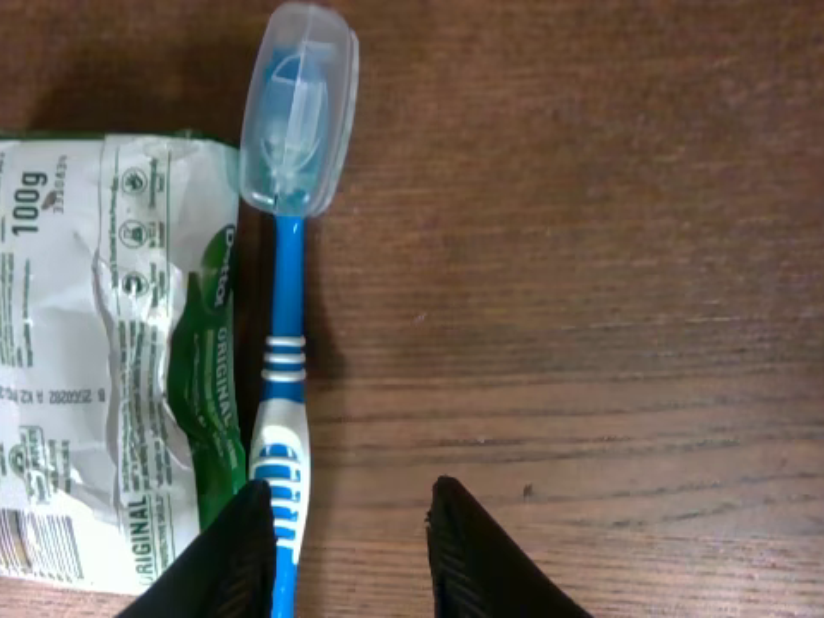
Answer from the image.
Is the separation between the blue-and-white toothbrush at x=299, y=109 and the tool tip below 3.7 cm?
No.
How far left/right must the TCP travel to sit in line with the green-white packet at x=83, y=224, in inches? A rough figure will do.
2 in left.
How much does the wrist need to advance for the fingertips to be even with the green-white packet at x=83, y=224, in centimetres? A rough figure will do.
2 cm.
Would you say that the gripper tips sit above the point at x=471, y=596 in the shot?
Yes.
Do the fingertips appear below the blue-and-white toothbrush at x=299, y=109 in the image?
Yes.
